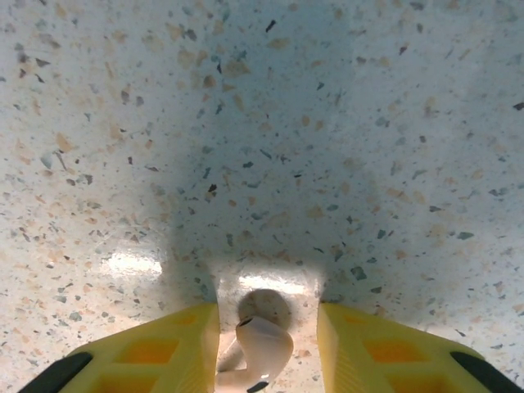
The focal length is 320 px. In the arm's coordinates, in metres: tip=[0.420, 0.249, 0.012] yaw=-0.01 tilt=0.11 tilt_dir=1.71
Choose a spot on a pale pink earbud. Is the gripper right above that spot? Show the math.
Pale pink earbud: at (266, 344)
Going straight down, the gripper lands at: (267, 318)
Gap right in the picture ≈ 0.000 m
Gap up in the picture ≈ -0.002 m
Picture right, in the arm's axes = (cos(yaw), sin(yaw)) = (cos(-0.01), sin(-0.01)) = (1.000, -0.010)
Picture up, in the arm's axes = (-sin(yaw), cos(yaw)) = (0.010, 1.000)
Move = gap right · picture right + gap up · picture up = 0.000 · (1.000, -0.010) + (-0.002) · (0.010, 1.000) = (0.000, -0.002) m
Goal = tip + move = (0.420, 0.249) + (0.000, -0.002) = (0.420, 0.247) m
Length of the move = √(0.000² + (-0.002)²) = 0.002 m
Lined up (within 0.02 m)? 0.002 < 0.02, so yes
